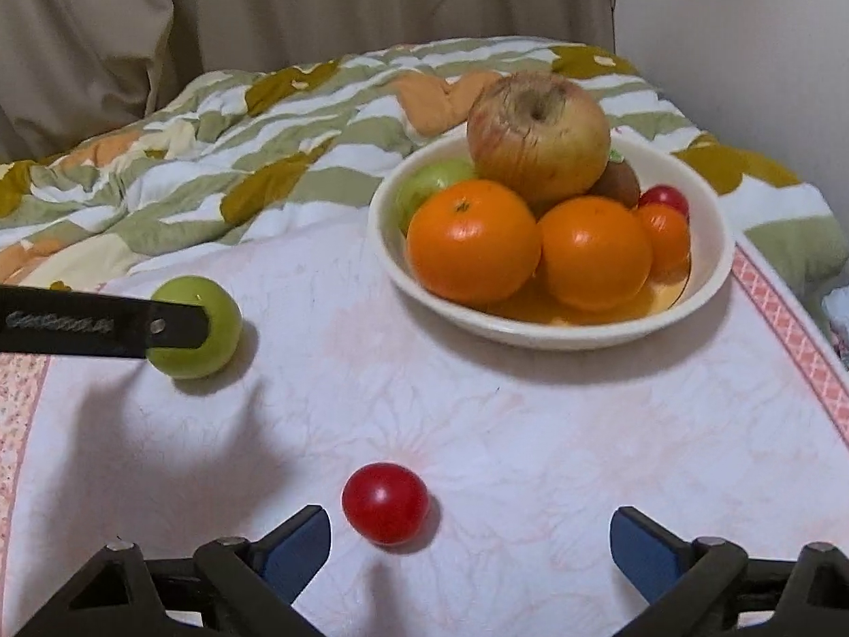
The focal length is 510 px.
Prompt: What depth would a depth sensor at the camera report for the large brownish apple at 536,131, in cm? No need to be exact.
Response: 21

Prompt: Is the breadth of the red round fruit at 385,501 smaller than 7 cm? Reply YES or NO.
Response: YES

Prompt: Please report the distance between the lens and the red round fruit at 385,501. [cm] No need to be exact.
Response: 18

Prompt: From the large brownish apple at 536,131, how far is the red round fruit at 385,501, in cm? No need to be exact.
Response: 17

